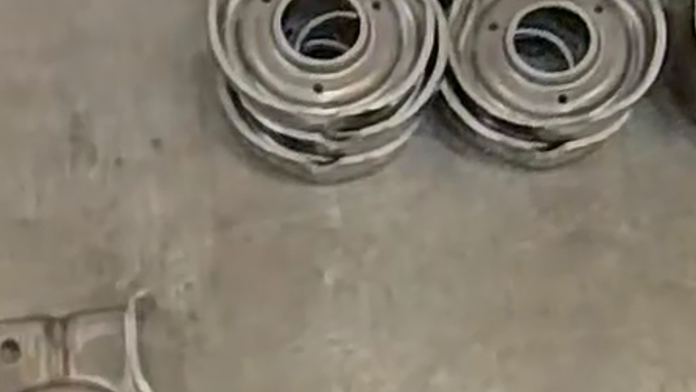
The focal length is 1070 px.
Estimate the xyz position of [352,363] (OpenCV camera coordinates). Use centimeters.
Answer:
(0.2, 7.6, 48.7)

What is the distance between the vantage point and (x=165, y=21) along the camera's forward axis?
57.6 cm

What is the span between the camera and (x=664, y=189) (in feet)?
1.793

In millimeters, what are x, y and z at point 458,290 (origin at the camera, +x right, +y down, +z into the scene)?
(52, 44, 504)

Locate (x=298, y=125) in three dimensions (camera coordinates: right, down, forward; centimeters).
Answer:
(-2.3, -3.3, 49.9)

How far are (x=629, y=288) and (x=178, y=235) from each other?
21.8cm

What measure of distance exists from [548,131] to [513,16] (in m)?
0.070

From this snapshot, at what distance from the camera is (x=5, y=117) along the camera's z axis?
21.19 inches

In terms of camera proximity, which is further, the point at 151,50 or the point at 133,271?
the point at 151,50

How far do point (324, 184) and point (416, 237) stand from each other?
53 millimetres

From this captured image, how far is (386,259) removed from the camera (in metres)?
0.514

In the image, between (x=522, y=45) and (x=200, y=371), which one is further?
(x=522, y=45)

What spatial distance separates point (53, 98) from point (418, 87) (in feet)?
0.614

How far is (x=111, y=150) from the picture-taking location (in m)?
0.531

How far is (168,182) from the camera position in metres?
0.528

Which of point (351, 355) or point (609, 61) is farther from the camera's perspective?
point (609, 61)

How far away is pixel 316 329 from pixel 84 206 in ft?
0.423

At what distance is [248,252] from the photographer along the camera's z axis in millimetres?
514

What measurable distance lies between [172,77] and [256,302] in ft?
0.436

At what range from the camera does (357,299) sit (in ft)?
1.651

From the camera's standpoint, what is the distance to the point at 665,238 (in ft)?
1.731
